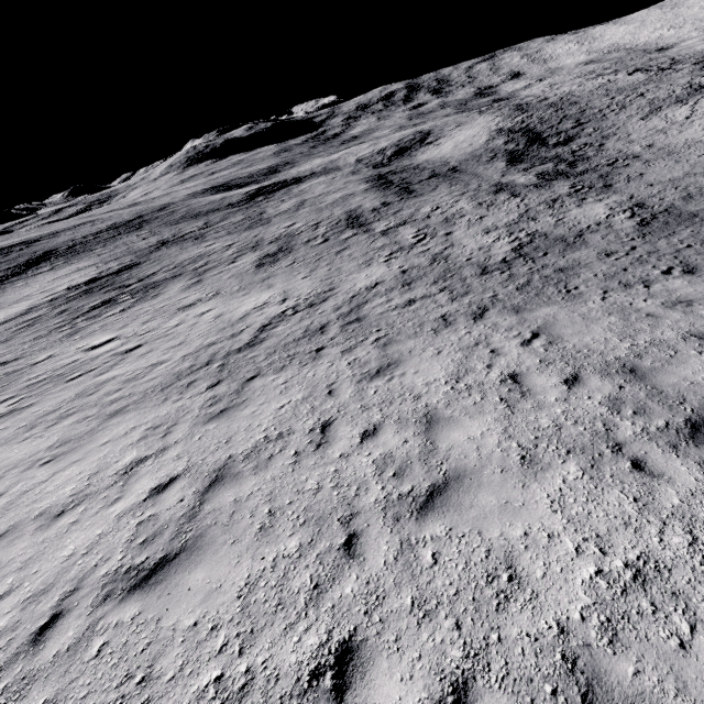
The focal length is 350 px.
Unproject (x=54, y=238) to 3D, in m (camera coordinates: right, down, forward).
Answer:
(-44.80, -17.14, 53.00)

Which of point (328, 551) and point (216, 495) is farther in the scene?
point (216, 495)

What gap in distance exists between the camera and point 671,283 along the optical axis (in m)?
10.5

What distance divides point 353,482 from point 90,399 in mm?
10545

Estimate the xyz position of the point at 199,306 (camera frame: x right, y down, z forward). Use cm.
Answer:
(-832, -249, 1922)

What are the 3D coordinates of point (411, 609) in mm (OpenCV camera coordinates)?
(650, 2797, 3816)

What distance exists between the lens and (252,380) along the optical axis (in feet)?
33.6

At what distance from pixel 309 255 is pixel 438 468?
19682mm

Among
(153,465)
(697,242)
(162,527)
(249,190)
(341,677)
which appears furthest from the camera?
(249,190)

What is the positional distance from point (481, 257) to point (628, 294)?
660cm

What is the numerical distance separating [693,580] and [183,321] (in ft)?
61.0

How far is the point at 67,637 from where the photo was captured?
442cm

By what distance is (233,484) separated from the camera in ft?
20.7

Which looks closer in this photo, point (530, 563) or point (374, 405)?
point (530, 563)

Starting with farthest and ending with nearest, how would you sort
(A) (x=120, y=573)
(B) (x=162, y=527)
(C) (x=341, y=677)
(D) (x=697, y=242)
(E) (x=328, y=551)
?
(D) (x=697, y=242)
(B) (x=162, y=527)
(A) (x=120, y=573)
(E) (x=328, y=551)
(C) (x=341, y=677)

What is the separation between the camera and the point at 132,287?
2653 centimetres

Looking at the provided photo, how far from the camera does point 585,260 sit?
1339 centimetres

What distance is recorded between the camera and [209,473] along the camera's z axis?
266 inches

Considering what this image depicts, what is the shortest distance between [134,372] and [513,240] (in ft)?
57.5

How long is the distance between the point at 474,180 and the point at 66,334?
32.9 m

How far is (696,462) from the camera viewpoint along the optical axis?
15.6ft

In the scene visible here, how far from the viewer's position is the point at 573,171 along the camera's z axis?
27312 mm

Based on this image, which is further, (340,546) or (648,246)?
(648,246)
